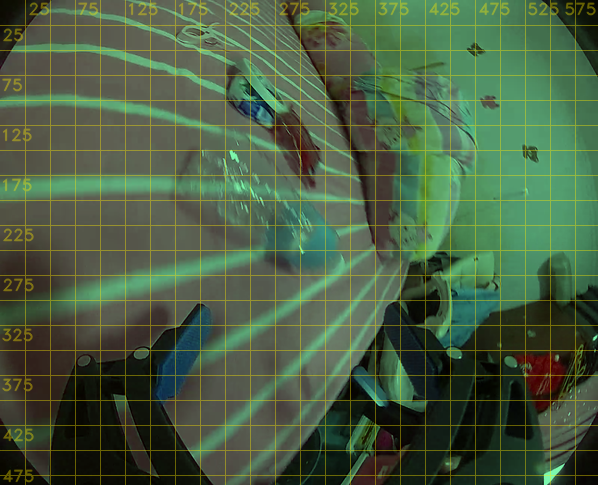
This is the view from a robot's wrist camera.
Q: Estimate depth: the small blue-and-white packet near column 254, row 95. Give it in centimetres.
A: 23
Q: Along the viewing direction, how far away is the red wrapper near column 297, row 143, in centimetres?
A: 30
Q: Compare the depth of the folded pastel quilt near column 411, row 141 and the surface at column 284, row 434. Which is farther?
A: folded pastel quilt near column 411, row 141
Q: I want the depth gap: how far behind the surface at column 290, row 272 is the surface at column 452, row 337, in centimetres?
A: 81
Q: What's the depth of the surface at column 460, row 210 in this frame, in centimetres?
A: 142
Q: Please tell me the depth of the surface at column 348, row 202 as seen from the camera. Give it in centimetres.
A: 50
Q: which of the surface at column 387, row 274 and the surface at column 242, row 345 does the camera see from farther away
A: surface at column 387, row 274
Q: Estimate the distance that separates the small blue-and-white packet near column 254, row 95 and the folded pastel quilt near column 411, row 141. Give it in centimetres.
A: 45
